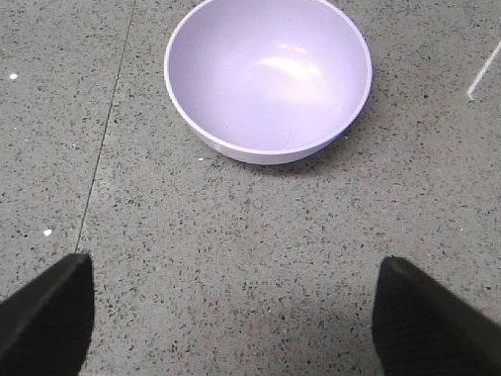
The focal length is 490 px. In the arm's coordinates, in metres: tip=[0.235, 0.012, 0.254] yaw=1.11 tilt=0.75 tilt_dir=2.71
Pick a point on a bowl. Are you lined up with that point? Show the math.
Bowl: at (270, 71)
Going straight down, the gripper lands at: (238, 335)
Error right in the image: about 0.021 m
Error up in the image: about 0.186 m
Image right, in the arm's axes = (cos(yaw), sin(yaw)) = (cos(1.11), sin(1.11)) = (0.445, 0.896)
Image up, in the arm's axes = (-sin(yaw), cos(yaw)) = (-0.896, 0.445)
Move = error right * image right + error up * image up = 0.021 * (0.445, 0.896) + 0.186 * (-0.896, 0.445) = (-0.157, 0.102) m
New position = tip + move = (0.235, 0.012) + (-0.157, 0.102) = (0.078, 0.114) m
Length of the move = sqrt((-0.157)^2 + 0.102^2) = 0.187 m
Lined up (within 0.02 m)? 0.187 >= 0.02, so no
